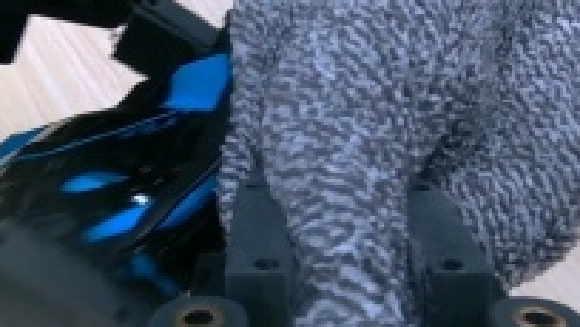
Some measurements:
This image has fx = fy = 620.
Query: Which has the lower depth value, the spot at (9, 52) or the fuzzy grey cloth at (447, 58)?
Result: The fuzzy grey cloth at (447, 58)
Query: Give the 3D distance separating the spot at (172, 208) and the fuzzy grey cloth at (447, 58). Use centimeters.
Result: 6.4 centimeters
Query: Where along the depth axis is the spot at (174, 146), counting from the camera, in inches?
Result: 5.5 inches
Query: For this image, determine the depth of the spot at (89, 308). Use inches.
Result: 4.5 inches
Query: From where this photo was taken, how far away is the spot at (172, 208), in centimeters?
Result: 12.7 centimeters
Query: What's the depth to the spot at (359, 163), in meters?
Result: 0.088 meters
